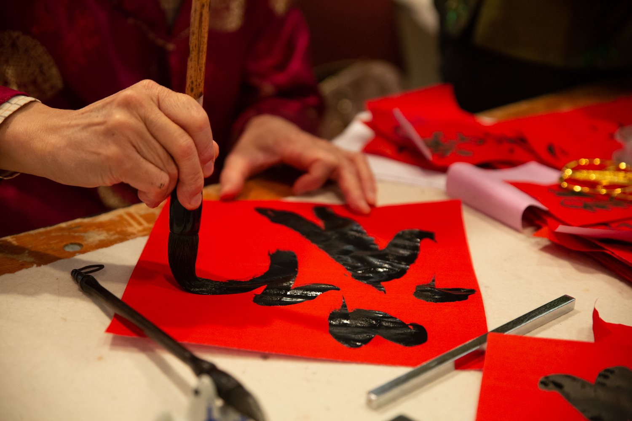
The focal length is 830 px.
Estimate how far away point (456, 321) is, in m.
0.62
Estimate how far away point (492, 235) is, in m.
0.75
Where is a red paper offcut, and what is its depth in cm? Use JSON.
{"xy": [306, 321], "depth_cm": 61.3}
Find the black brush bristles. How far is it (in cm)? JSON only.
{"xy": [183, 243], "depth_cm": 63.3}
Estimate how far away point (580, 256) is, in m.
0.71
